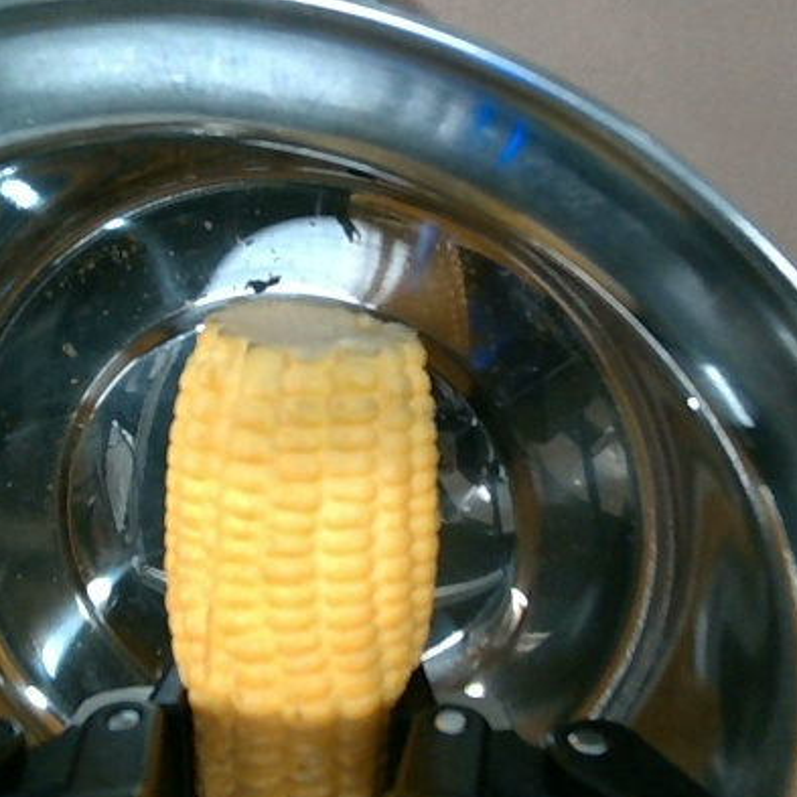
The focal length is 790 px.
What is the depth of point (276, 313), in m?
0.121
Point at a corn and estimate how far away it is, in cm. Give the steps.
Location: (297, 558)
Edge pixels: (167, 580), (435, 580)
Apparent size = 435 - 167 = 268 px
Actual size ≈ 4.2 cm
Depth = focal length · actual size / apparent size = 790 · 4.2 / 268 = 12.4 cm
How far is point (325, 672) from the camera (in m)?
0.116
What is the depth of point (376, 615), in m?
0.117
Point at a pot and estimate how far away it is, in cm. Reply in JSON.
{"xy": [682, 272], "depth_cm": 10.2}
